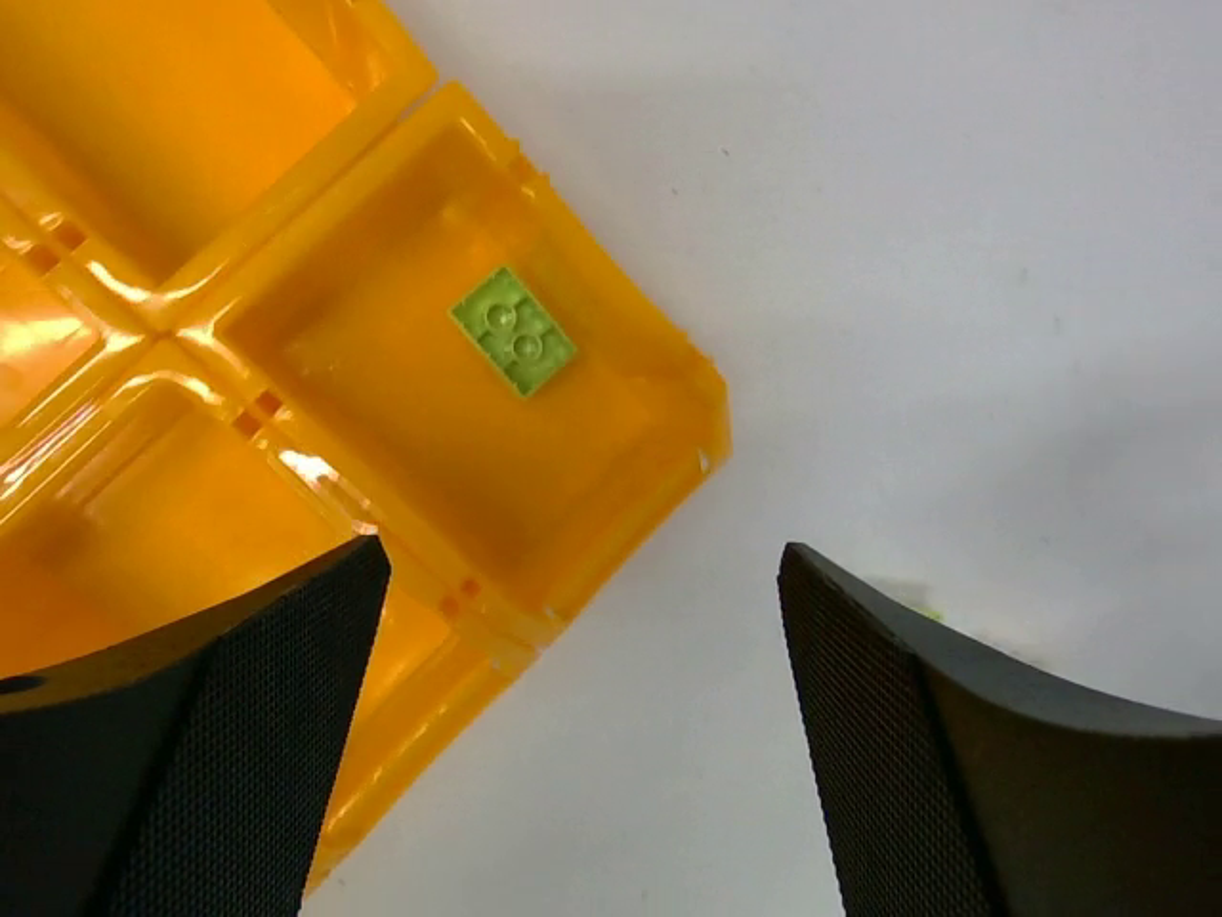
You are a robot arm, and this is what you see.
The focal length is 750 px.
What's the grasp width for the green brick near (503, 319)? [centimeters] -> 3.0 cm
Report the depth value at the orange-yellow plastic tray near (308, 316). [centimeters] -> 29.9 cm
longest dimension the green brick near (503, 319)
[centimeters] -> 4.7 cm
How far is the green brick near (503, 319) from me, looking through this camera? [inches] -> 12.1 in
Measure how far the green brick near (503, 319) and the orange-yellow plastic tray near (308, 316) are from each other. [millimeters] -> 78 mm
